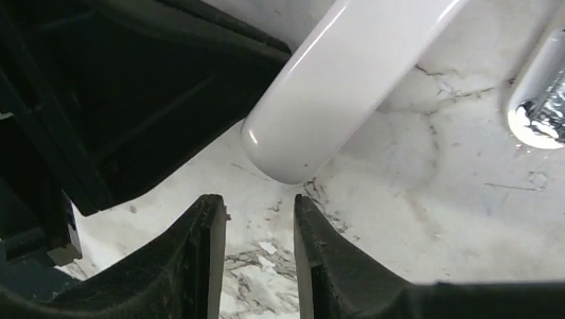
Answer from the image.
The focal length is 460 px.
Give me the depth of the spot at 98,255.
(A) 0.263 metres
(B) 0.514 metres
A
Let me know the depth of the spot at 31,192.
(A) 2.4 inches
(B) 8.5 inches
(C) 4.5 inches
C
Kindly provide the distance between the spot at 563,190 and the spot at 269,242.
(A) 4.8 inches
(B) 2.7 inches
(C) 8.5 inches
A
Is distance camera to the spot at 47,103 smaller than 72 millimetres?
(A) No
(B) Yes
A
